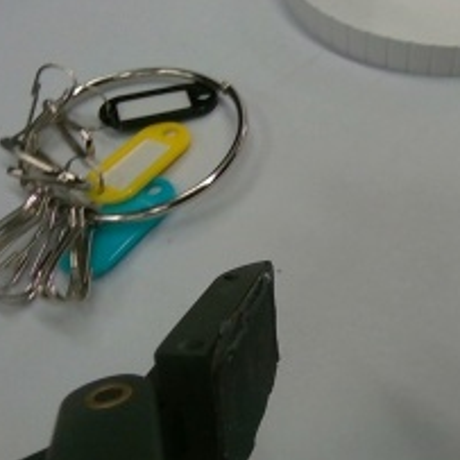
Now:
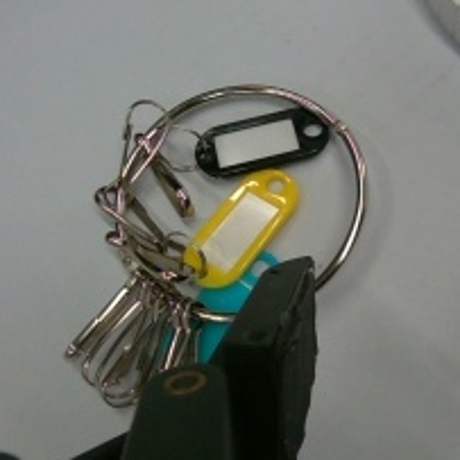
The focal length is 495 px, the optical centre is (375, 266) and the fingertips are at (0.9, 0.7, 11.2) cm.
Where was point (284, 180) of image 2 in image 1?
[178, 129]
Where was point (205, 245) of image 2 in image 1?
[104, 175]
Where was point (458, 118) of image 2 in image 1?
[325, 85]
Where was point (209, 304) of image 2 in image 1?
[104, 211]
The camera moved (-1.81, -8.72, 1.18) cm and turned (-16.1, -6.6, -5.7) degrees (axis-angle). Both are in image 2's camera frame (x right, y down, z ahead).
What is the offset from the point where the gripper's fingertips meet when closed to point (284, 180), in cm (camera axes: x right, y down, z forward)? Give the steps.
Same point in image 1: (178, 129)
Lens distortion: small
Corrected for the turn = (178, 129) rotated by (16.1, 6.6, 5.7) degrees = (243, -48)
Disparity in y = -48 - 180 = -228 px
Pixels from centre = -48 - 266 = -314 px
Depth = (focal length · move down - pixels from centre · move ahead) / disparity = (495 · (-8.72) - (-314) · 1.18) / (-228) = (-4316.4 - (-370.52)) / (-228) = -3945.88 / (-228) = 17.3 cm
Right of the camera = (x - centre x) · depth / focal length = (284 - 375) · 17.3 / 495 = -3.2 cm
Down from the camera = (y - centre y) · depth / focal length = (180 - 266) · 17.3 / 495 = -3.0 cm
Offset = (right, down, depth) - fingertips = (-3.2, -3.0, 17.3) - (0.9, 0.7, 11.2) = (-4.1, -3.7, 6.1) cm
Would closing now pinch that exact spot? no
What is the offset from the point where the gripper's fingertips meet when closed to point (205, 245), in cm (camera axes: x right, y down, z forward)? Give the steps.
Same point in image 1: (104, 175)
Lens distortion: small
Corrected for the turn = (104, 175) rotated by (16.1, 6.6, 5.7) degrees = (169, 3)
Disparity in y = 3 - 245 = -242 px
Pixels from centre = 3 - 266 = -263 px
Depth = (focal length · move down - pixels from centre · move ahead) / disparity = (495 · (-8.72) - (-263) · 1.18) / (-242) = (-4316.4 - (-310.34)) / (-242) = -4006.06 / (-242) = 16.6 cm
Right of the camera = (x - centre x) · depth / focal length = (205 - 375) · 16.6 / 495 = -5.7 cm
Down from the camera = (y - centre y) · depth / focal length = (245 - 266) · 16.6 / 495 = -0.7 cm
Offset = (right, down, depth) - fingertips = (-5.7, -0.7, 16.6) - (0.9, 0.7, 11.2) = (-6.6, -1.4, 5.4) cm
Would closing now pinch that exact spot? no
